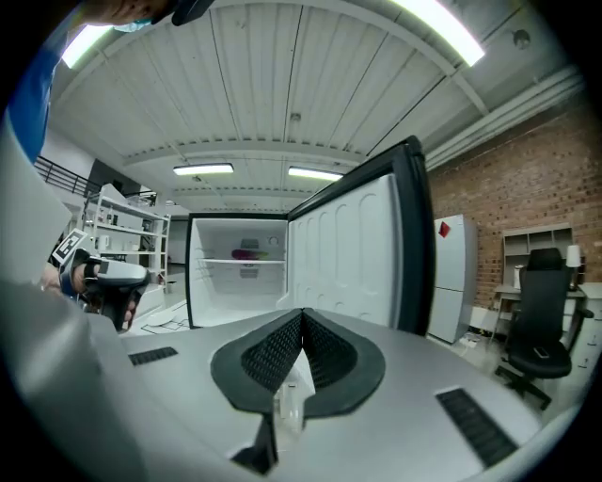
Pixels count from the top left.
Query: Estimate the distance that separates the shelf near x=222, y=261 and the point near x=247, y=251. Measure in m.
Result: About 0.146 meters.
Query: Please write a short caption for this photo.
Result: Gripper facing an open refrigerator indoors
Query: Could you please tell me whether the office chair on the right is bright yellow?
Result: No, the office chair is black.
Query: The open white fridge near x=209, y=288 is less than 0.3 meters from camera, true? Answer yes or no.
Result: No.
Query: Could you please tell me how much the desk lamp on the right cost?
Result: The photo can't show its price.
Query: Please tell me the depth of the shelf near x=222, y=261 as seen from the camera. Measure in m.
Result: About 0.527 meters.
